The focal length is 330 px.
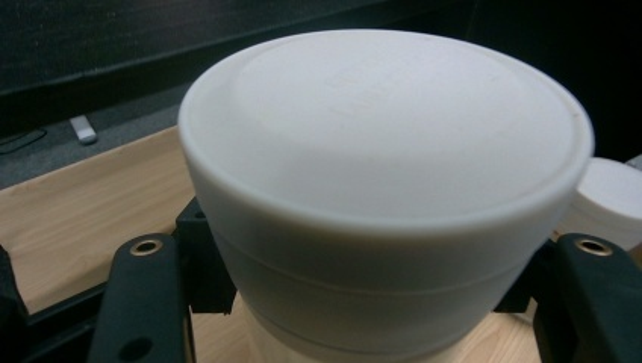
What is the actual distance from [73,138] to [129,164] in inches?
52.77

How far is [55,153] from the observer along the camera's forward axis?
4.307 feet

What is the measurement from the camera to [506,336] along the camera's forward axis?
0.230m

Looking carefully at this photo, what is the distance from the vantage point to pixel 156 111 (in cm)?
158.9

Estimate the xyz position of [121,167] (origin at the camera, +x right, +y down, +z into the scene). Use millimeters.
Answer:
(-228, -17, 374)

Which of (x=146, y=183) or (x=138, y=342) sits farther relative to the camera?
(x=146, y=183)

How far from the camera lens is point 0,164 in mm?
1259

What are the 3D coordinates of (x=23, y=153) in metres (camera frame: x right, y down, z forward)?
(-1.197, -0.114, 1.311)

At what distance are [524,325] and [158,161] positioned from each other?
0.392 metres

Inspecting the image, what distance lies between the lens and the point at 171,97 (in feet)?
5.579

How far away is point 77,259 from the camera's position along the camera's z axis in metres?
0.279

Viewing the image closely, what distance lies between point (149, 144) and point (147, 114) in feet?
4.415

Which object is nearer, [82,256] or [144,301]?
[144,301]

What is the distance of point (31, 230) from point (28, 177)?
120.5 cm

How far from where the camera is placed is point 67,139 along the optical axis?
139.1cm

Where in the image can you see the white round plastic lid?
(379, 129)

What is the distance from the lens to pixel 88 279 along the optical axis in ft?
0.866
